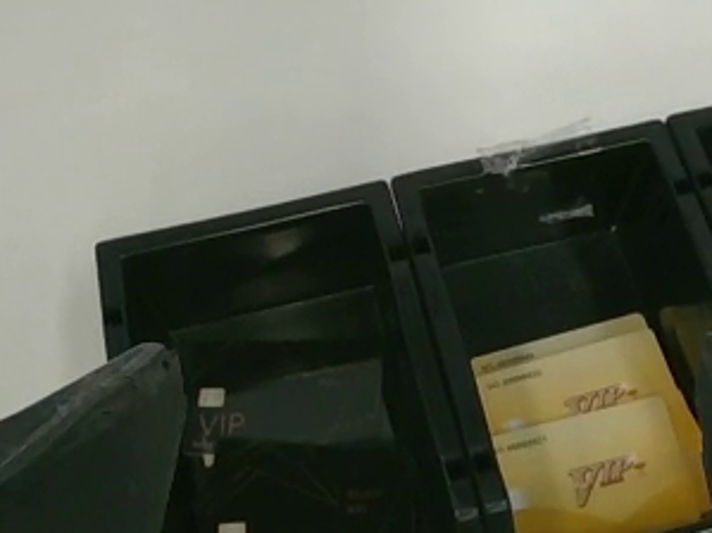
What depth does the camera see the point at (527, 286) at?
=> 439 mm
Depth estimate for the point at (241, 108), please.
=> 502 mm
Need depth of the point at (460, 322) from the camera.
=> 433 mm
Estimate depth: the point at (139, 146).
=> 496 mm
